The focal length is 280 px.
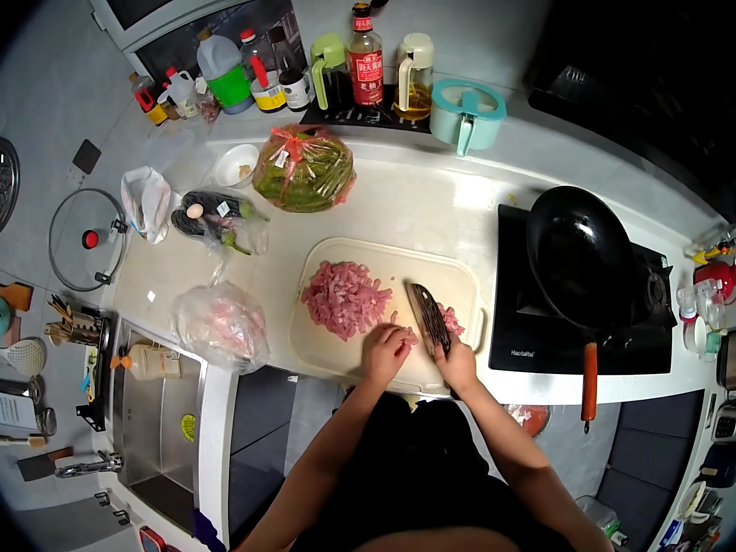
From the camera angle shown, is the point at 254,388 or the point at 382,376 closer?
the point at 382,376

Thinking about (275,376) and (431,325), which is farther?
(275,376)

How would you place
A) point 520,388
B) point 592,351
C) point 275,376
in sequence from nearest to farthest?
1. point 592,351
2. point 520,388
3. point 275,376

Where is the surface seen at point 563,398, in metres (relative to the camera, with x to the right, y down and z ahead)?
(0.504, 0.317, 0.555)

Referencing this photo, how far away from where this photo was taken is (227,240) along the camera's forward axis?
2.289 ft

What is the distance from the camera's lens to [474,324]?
609 mm

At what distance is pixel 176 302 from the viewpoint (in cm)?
66.0

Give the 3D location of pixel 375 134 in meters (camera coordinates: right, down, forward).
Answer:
(0.019, -0.390, 0.711)

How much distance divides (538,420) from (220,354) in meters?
1.291

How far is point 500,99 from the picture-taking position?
1.371ft

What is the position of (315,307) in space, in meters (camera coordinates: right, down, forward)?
(-0.111, 0.067, 0.596)

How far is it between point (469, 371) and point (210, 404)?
2.119ft

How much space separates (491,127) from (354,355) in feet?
1.768

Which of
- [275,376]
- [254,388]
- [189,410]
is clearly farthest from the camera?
[275,376]

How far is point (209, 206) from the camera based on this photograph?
2.345ft

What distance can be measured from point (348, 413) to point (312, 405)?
3.419ft

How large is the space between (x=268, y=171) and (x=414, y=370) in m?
0.575

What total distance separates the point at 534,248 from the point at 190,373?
3.761 ft

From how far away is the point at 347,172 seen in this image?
2.242 feet

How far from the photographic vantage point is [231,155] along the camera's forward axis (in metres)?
0.742

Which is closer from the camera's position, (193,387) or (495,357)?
(495,357)

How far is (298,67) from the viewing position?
54.2 centimetres

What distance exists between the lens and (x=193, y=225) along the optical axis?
692mm
